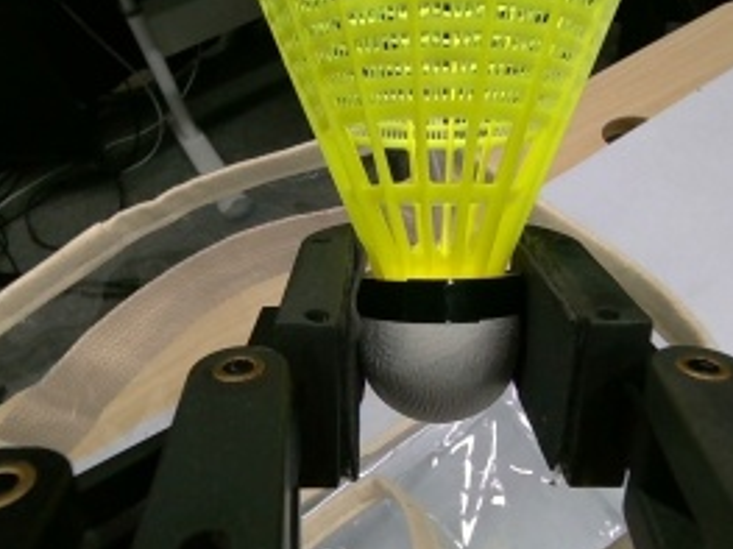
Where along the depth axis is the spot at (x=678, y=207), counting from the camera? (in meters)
That's 0.410 m.
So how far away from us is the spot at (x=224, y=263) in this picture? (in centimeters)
I'd say 24.2 cm.
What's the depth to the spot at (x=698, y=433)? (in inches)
Depth: 2.4 in.
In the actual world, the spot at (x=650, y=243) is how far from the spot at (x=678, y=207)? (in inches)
Somewhere around 1.6 in.
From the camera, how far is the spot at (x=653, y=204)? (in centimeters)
The camera is 41.6 cm from the spot at (x=653, y=204).
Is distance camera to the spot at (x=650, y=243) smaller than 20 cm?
No
